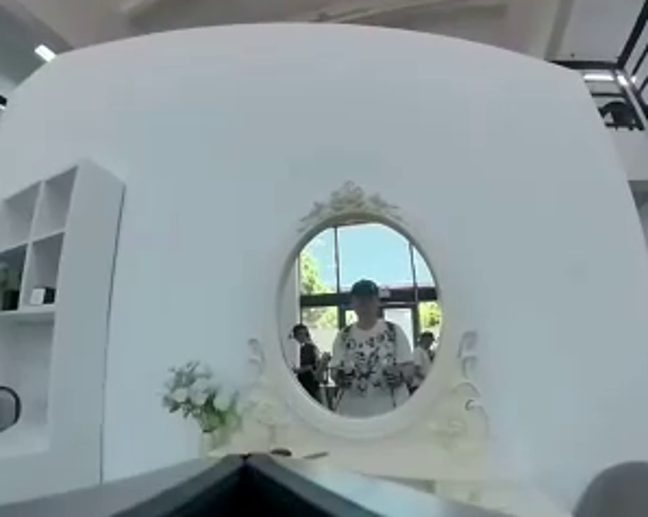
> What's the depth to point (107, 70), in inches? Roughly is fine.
62 inches.
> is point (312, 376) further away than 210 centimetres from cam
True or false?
False.
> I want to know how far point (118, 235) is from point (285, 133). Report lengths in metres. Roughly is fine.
0.76 metres.
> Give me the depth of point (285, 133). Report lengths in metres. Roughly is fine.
1.11 metres.
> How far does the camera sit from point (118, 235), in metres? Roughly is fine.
1.15 metres.
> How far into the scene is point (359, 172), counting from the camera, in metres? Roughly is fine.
1.01 metres.
